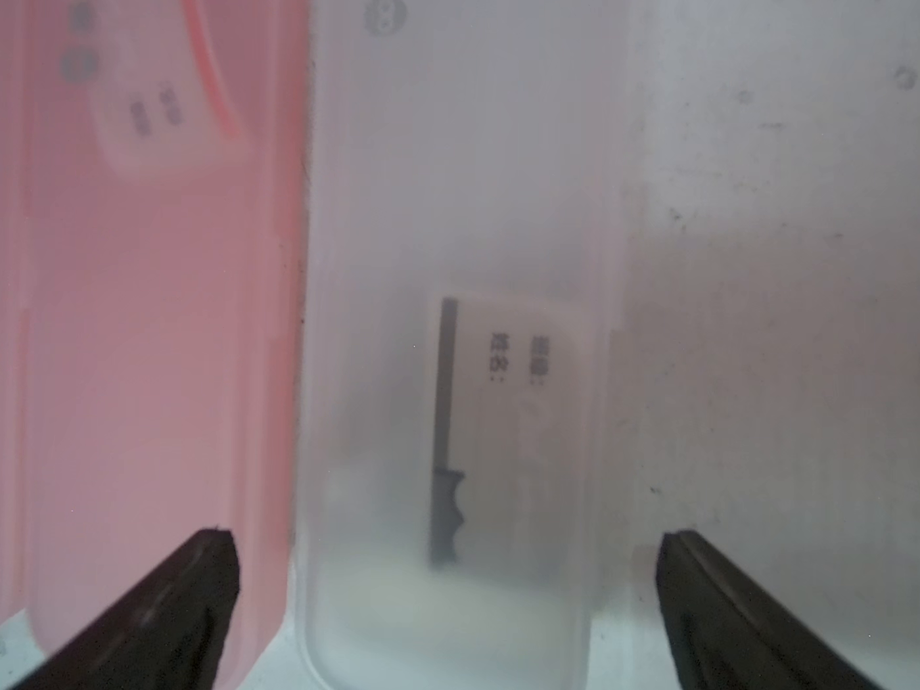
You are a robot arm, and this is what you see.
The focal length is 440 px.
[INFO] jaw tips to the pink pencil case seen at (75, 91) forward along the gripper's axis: 83 millimeters
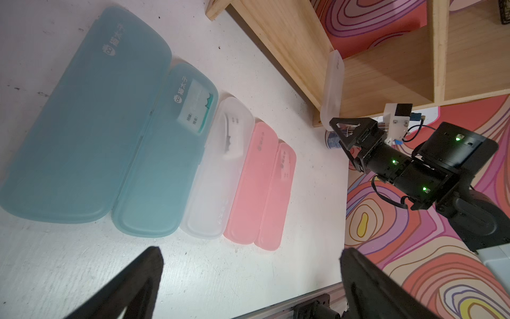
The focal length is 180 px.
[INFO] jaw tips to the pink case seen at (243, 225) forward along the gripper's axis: 168 millimeters
